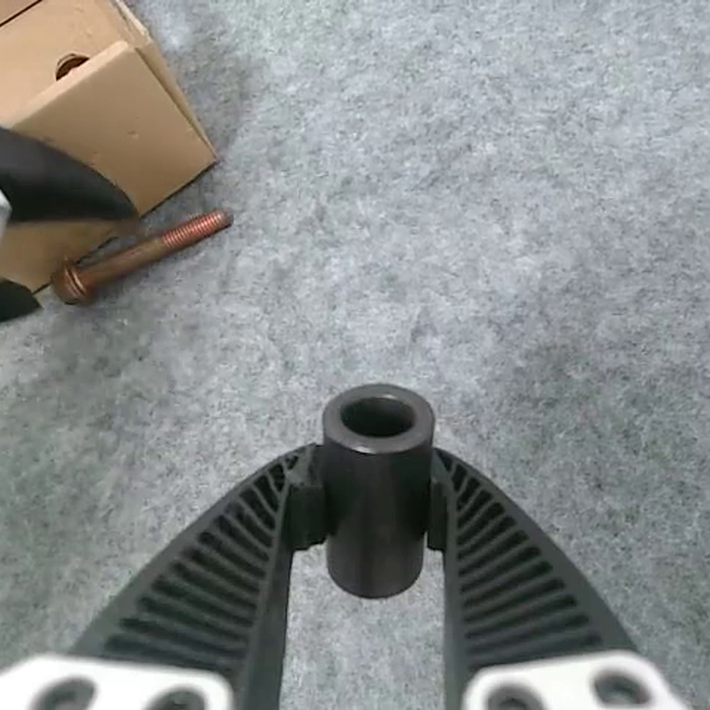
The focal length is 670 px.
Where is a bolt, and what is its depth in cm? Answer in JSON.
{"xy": [76, 284], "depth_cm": 27.6}
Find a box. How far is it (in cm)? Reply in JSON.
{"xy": [0, 55], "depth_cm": 36.4}
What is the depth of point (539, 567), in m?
0.096
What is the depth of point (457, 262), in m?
0.256
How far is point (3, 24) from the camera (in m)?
0.374
